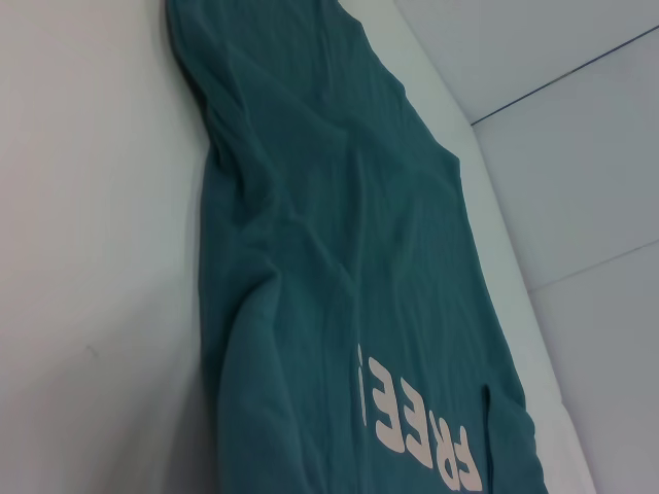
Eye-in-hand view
point 558,276 depth: 101 cm
depth order point 574,439 vs point 611,78 - farther: point 611,78
point 628,163 depth from viewpoint: 102 cm
line length point 574,439 to point 379,245: 55 cm
